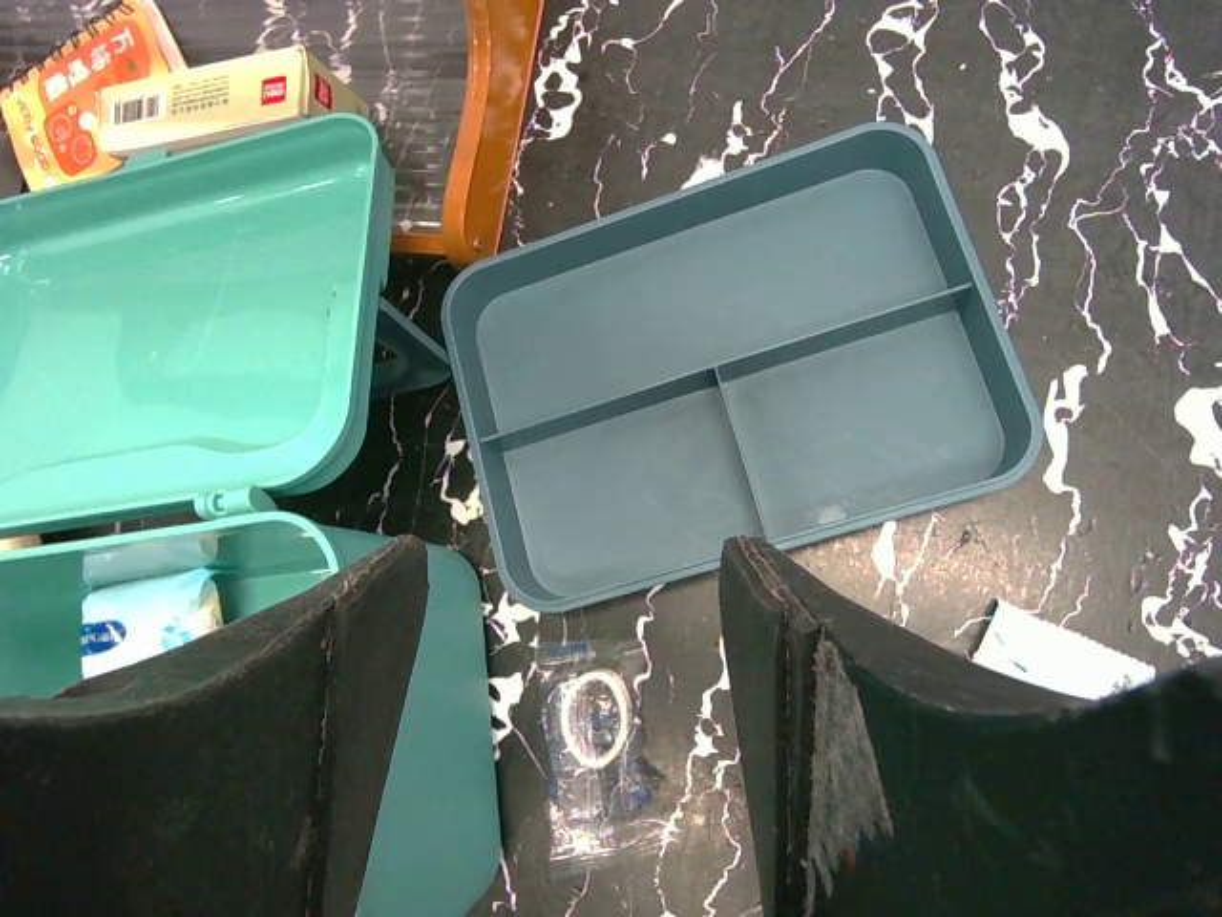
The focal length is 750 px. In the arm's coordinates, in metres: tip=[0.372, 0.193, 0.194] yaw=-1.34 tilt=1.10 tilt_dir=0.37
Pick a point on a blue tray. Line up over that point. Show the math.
Blue tray: at (766, 352)
Spot straight below the gripper: (689, 586)
Error right in the picture ~ 0.037 m
Error up in the picture ~ 0.094 m
Picture right, in the arm's axes = (cos(yaw), sin(yaw)) = (cos(-1.34), sin(-1.34)) = (0.229, -0.973)
Picture up, in the arm's axes = (-sin(yaw), cos(yaw)) = (0.973, 0.229)
Move = error right * picture right + error up * picture up = 0.037 * (0.229, -0.973) + 0.094 * (0.973, 0.229) = (0.100, -0.014) m
New position = tip + move = (0.372, 0.193) + (0.100, -0.014) = (0.472, 0.179) m
Distance to move = sqrt(0.100**2 + (-0.014)**2) = 0.101 m
Already lined up (within 0.02 m)? 0.101 >= 0.02, so no
